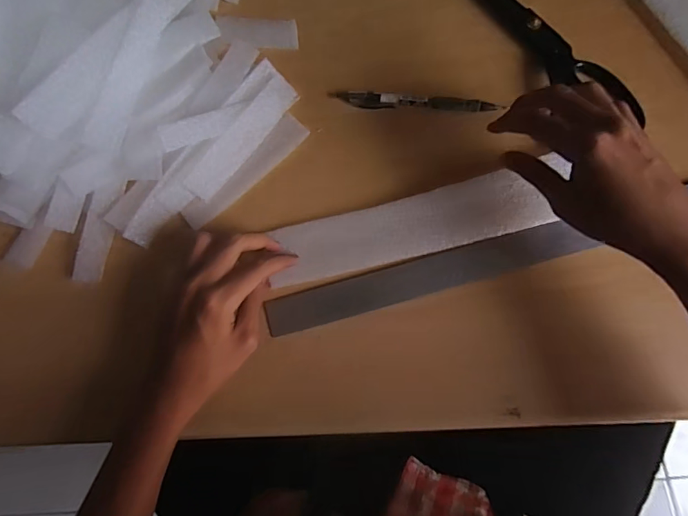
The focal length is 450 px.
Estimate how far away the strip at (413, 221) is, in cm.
37.9
